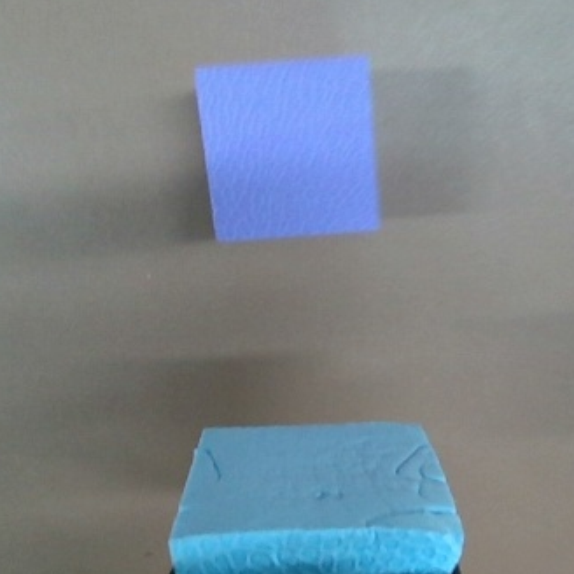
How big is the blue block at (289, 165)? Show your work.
Actual size: about 5.6 cm
Endpoints: (282, 62), (294, 235)
Size in the image = sqrt((294 - 282)^2 + (235 - 62)^2) = 173 px
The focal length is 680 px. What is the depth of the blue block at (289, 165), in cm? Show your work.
Depth = focal length * actual size / size in the image = 680 * 5.6 / 173 = 22.0 cm
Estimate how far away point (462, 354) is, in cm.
31.1
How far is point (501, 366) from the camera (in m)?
0.313
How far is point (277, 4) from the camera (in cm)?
26.7
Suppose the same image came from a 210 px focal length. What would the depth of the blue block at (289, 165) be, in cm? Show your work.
Depth = focal length * actual size / size in the image = 210 * 5.6 / 173 = 6.8 cm
